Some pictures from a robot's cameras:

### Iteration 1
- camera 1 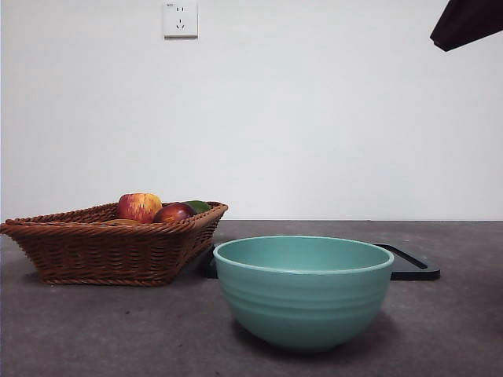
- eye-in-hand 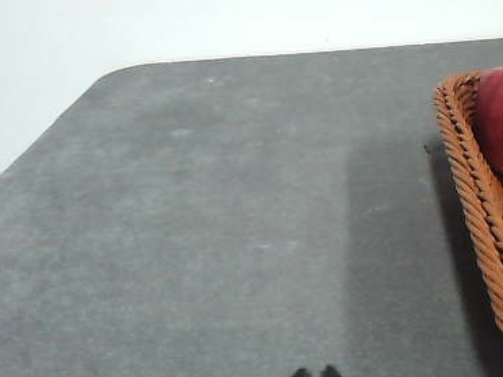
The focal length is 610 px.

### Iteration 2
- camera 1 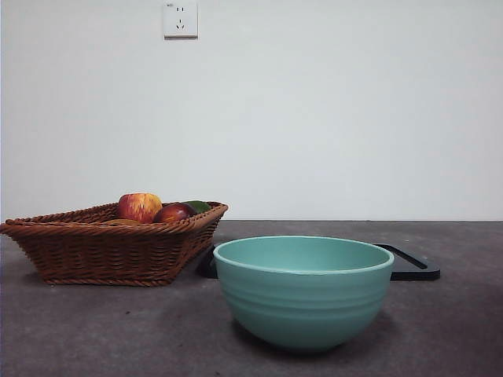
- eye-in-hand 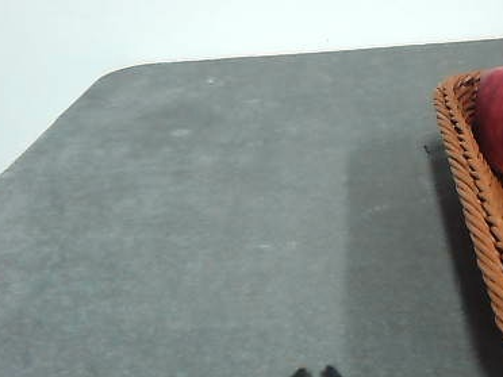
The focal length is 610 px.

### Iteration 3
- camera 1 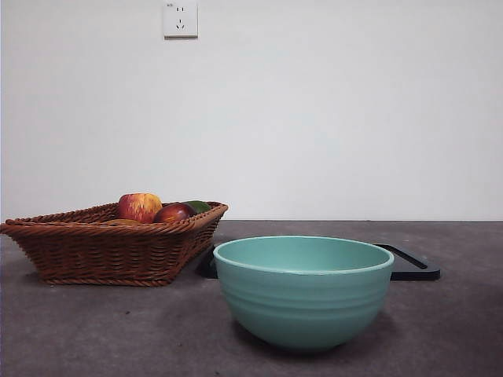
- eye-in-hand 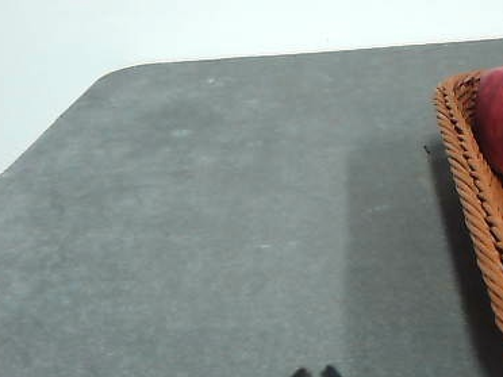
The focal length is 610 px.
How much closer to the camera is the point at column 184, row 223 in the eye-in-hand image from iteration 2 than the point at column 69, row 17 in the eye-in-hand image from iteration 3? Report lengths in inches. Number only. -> 12.5
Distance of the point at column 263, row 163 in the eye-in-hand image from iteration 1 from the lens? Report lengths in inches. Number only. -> 18.9
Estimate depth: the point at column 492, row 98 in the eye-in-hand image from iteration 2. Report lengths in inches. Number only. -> 14.5
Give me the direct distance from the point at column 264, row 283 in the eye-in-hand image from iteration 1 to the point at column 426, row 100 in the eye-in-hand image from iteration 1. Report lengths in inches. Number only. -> 11.3
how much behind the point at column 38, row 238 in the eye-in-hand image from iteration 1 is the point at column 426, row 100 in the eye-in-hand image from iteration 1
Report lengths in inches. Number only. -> 5.0
